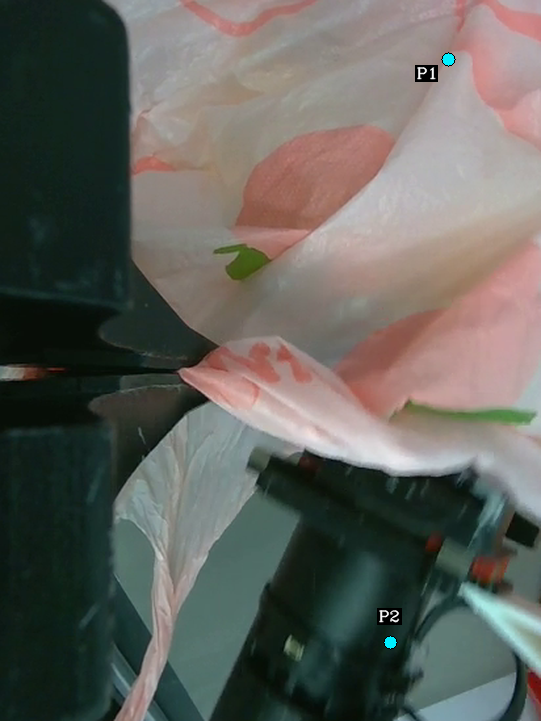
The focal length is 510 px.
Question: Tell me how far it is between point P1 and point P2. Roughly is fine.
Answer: 0.22m

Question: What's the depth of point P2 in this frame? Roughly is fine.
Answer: 0.17m

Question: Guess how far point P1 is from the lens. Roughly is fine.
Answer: 0.20m

